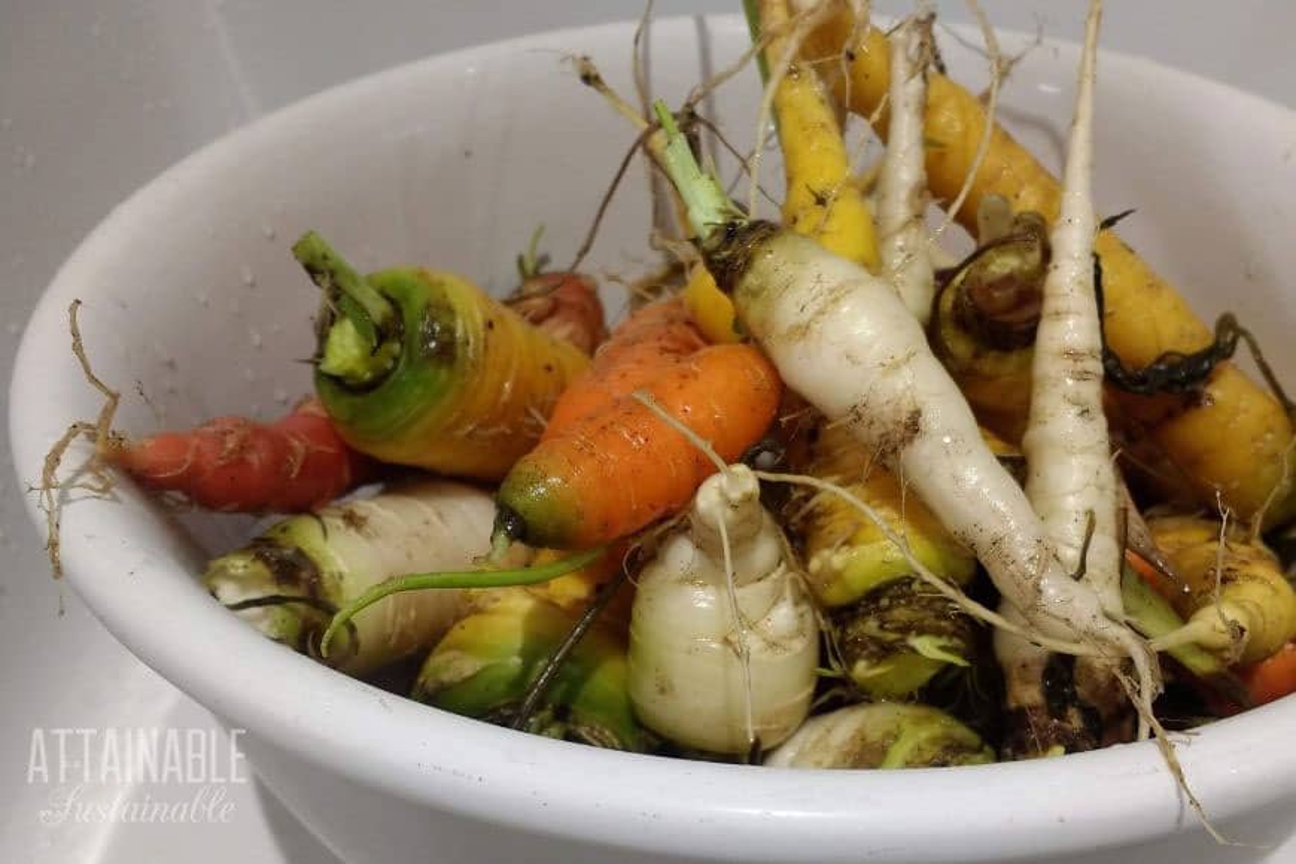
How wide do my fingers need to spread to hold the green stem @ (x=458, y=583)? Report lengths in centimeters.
Approximately 0.3 cm.
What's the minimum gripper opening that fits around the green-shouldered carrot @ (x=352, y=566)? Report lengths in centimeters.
Approximately 4.0 cm.
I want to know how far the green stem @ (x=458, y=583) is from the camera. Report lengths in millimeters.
Approximately 369 mm.
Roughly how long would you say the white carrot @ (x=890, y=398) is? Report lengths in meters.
Approximately 0.171 m.
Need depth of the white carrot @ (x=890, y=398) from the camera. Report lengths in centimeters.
Approximately 38.4 cm.
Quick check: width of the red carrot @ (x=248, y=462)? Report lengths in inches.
Approximately 0.9 in.
